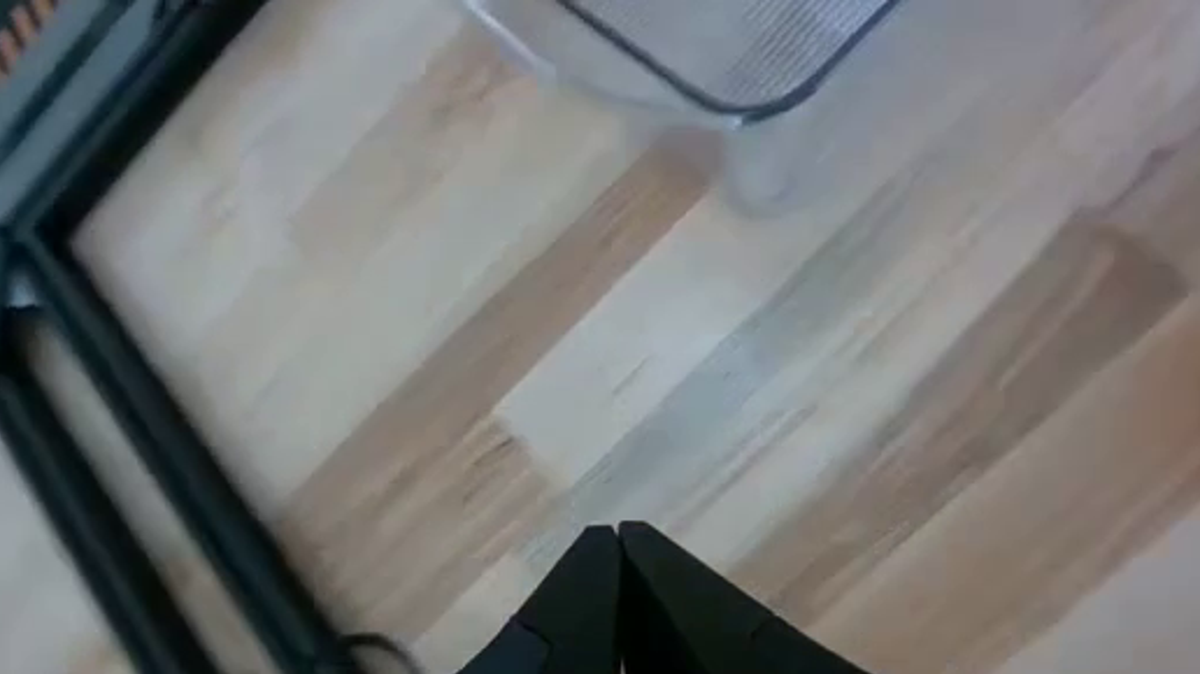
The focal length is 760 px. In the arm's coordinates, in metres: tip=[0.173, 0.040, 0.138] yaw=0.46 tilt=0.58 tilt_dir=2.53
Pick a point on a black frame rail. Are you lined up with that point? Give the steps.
Black frame rail: at (17, 287)
Where the gripper would land: (713, 547)
Offset right in the picture ≈ -0.318 m
Offset up in the picture ≈ 0.121 m
Picture right, in the arm's axes = (cos(yaw), sin(yaw)) = (cos(0.46), sin(0.46)) = (0.896, 0.444)
Picture up, in the arm's axes = (-sin(yaw), cos(yaw)) = (-0.444, 0.896)
Move = offset right · picture right + offset up · picture up = -0.318 · (0.896, 0.444) + 0.121 · (-0.444, 0.896) = (-0.339, -0.033) m
Target = tip + move = (0.173, 0.040) + (-0.339, -0.033) = (-0.166, 0.007) m
Distance to move = √((-0.339)² + (-0.033)²) = 0.341 m
Lined up (within 0.02 m)? 0.341 ≥ 0.02, so no
